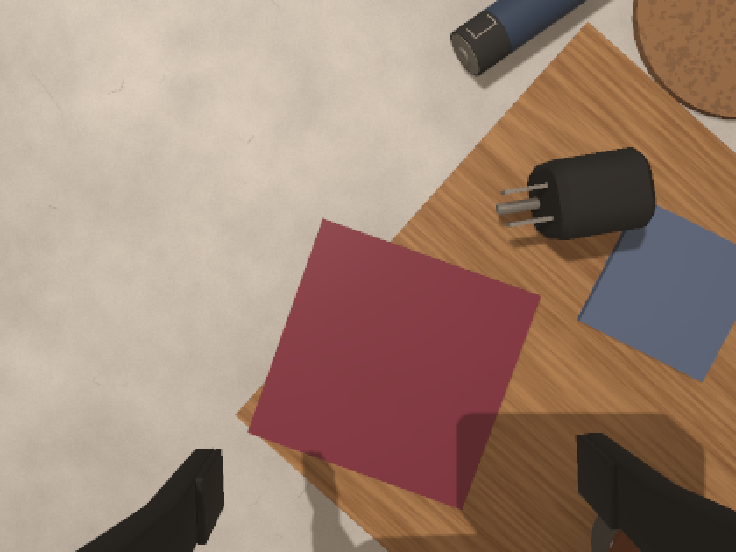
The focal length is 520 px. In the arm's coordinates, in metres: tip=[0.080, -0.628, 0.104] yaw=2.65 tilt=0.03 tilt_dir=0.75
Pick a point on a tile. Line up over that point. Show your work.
Tile: at (393, 363)
Spot straight below the gripper: (383, 380)
Error right in the picture ≈ 0.005 m
Error up in the picture ≈ 0.008 m
Picture right, in the arm's axes = (cos(yaw), sin(yaw)) = (cos(2.65), sin(2.65)) = (-0.882, 0.472)
Picture up, in the arm's axes = (-sin(yaw), cos(yaw)) = (-0.472, -0.882)
Move = error right × picture right + error up × picture up = 0.005 × (-0.882, 0.472) + 0.008 × (-0.472, -0.882) = (-0.008, -0.005) m
Goal = tip + move = (0.080, -0.628) + (-0.008, -0.005) = (0.072, -0.633) m
Distance to move = √((-0.008)² + (-0.005)²) = 0.009 m
Already lined up (within 0.02 m)? 0.009 < 0.02, so yes
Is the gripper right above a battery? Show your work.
Battery: at (538, 2)
Spot straight below the gripper: (383, 380)
Error right in the picture ≈ 0.066 m
Error up in the picture ≈ 0.152 m
Picture right, in the arm's axes = (cos(yaw), sin(yaw)) = (cos(2.65), sin(2.65)) = (-0.882, 0.472)
Picture up, in the arm's axes = (-sin(yaw), cos(yaw)) = (-0.472, -0.882)
Move = error right × picture right + error up × picture up = 0.066 × (-0.882, 0.472) + 0.152 × (-0.472, -0.882) = (-0.130, -0.103) m
Goal = tip + move = (0.080, -0.628) + (-0.130, -0.103) = (-0.050, -0.731) m
Distance to move = √((-0.130)² + (-0.103)²) = 0.166 m
Lined up (within 0.02 m)? 0.166 ≥ 0.02, so no
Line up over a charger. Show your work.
Charger: at (587, 195)
Spot straight below the gripper: (383, 380)
Error right in the picture ≈ 0.075 m
Error up in the picture ≈ 0.076 m
Picture right, in the arm's axes = (cos(yaw), sin(yaw)) = (cos(2.65), sin(2.65)) = (-0.882, 0.472)
Picture up, in the arm's axes = (-sin(yaw), cos(yaw)) = (-0.472, -0.882)
Move = error right × picture right + error up × picture up = 0.075 × (-0.882, 0.472) + 0.076 × (-0.472, -0.882) = (-0.102, -0.032) m
Goal = tip + move = (0.080, -0.628) + (-0.102, -0.032) = (-0.022, -0.660) m
Distance to move = √((-0.102)² + (-0.032)²) = 0.107 m
Already lined up (within 0.02 m)? 0.107 ≥ 0.02, so no
